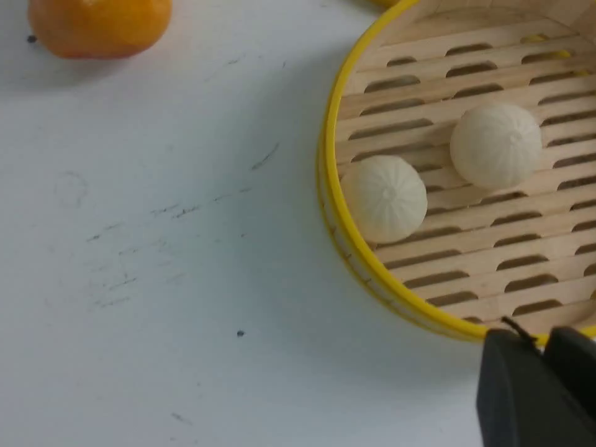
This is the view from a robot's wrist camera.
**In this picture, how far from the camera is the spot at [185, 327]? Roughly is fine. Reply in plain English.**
14 in.

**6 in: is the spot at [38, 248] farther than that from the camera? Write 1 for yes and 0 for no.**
1

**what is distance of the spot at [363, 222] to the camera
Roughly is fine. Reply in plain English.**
12 in.

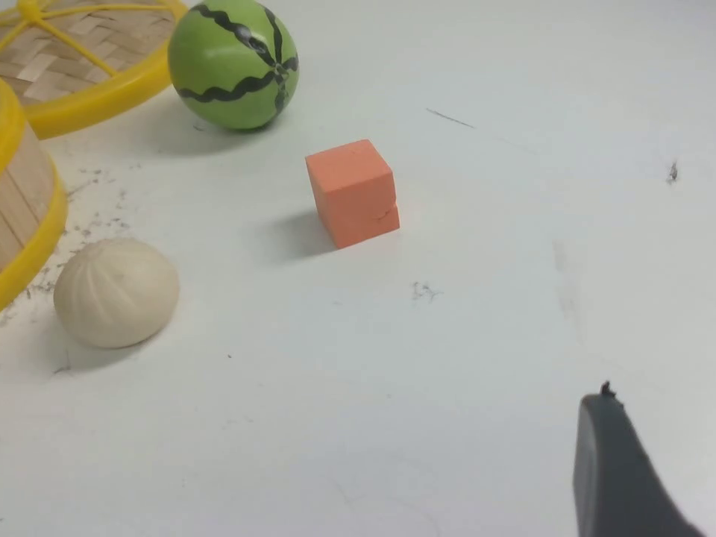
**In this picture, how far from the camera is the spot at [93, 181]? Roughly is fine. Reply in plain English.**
17 in.

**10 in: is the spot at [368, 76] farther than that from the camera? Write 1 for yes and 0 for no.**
1

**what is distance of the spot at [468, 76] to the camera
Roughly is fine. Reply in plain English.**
18 in.

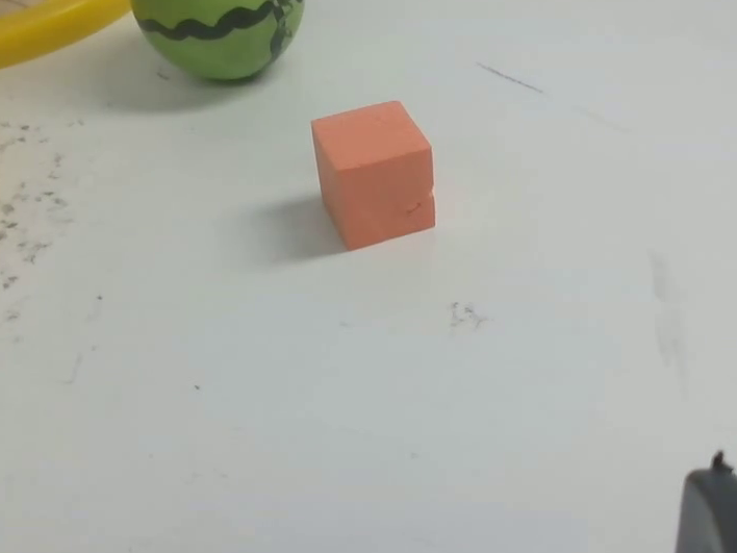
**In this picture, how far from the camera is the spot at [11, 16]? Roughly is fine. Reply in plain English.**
19 in.

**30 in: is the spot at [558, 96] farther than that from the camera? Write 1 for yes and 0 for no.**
0

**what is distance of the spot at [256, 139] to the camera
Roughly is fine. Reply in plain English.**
16 in.

